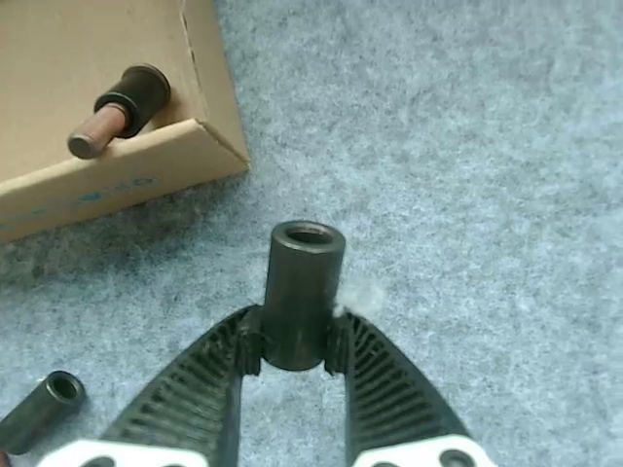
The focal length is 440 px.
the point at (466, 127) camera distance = 18.0 centimeters
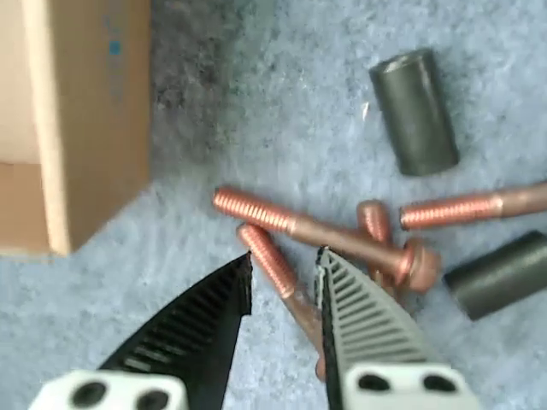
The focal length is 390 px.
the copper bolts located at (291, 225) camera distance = 12.7 centimeters
